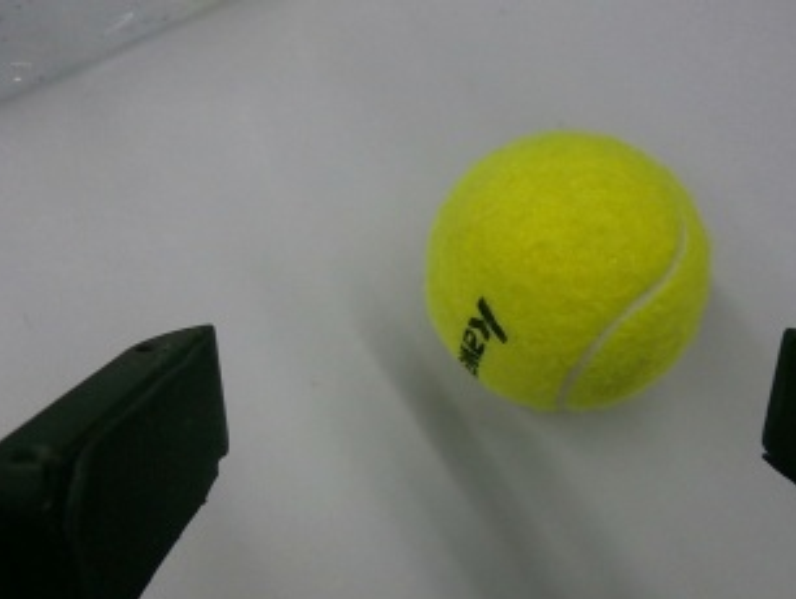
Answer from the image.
the yellow tennis ball near (568, 272) est. width: 6 cm
the yellow tennis ball near (568, 272) distance from lens: 10 cm
